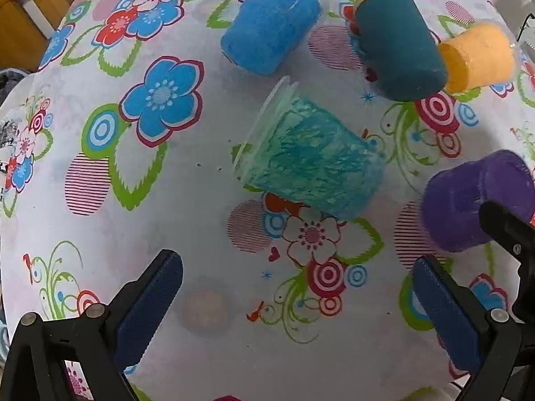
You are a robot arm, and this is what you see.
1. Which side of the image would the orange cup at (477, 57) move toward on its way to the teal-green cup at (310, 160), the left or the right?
left
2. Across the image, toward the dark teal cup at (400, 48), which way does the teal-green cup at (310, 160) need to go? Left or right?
right
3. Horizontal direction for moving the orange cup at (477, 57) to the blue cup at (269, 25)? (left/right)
left
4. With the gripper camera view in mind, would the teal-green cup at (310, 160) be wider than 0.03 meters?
yep
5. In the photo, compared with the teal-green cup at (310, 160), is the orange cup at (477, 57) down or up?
up
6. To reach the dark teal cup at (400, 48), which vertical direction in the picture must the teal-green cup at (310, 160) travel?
up
